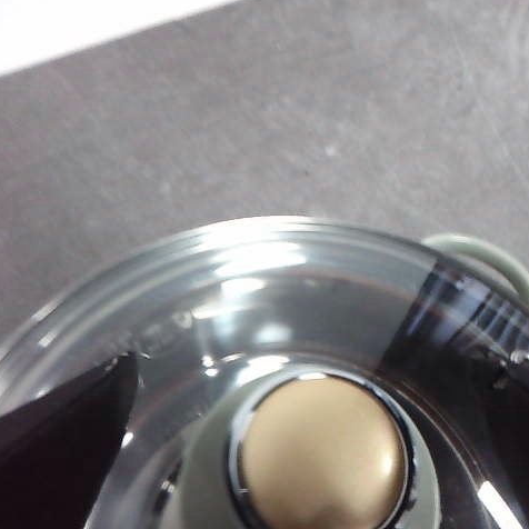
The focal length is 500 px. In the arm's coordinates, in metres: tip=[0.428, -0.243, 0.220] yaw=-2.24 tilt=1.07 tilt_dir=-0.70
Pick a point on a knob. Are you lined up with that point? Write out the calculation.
Knob: at (321, 453)
Where the gripper would land if it went straight down: (307, 395)
Gap right in the picture ≈ 0.003 m
Gap up in the picture ≈ -0.015 m
Picture right, in the arm's axes = (cos(yaw), sin(yaw)) = (cos(-2.24), sin(-2.24)) = (-0.620, -0.784)
Picture up, in the arm's axes = (-sin(yaw), cos(yaw)) = (0.784, -0.620)
Move = gap right * picture right + gap up * picture up = 0.003 * (-0.620, -0.784) + (-0.015) * (0.784, -0.620) = (-0.014, 0.007) m
Target = tip + move = (0.428, -0.243) + (-0.014, 0.007) = (0.414, -0.236) m
Distance to move = sqrt((-0.014)^2 + 0.007^2) = 0.016 m
Lined up (within 0.02 m)? 0.016 < 0.02, so yes
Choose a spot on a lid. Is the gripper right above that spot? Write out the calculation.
Lid: at (276, 275)
Where the gripper would land if it went straight down: (307, 395)
Gap right in the picture ≈ -0.011 m
Gap up in the picture ≈ 0.083 m
Picture right, in the arm's axes = (cos(yaw), sin(yaw)) = (cos(-2.24), sin(-2.24)) = (-0.620, -0.784)
Picture up, in the arm's axes = (-sin(yaw), cos(yaw)) = (0.784, -0.620)
Move = gap right * picture right + gap up * picture up = -0.011 * (-0.620, -0.784) + 0.083 * (0.784, -0.620) = (0.072, -0.043) m
Target = tip + move = (0.428, -0.243) + (0.072, -0.043) = (0.500, -0.286) m
Distance to move = sqrt(0.072^2 + (-0.043)^2) = 0.084 m
Lined up (within 0.02 m)? 0.084 >= 0.02, so no
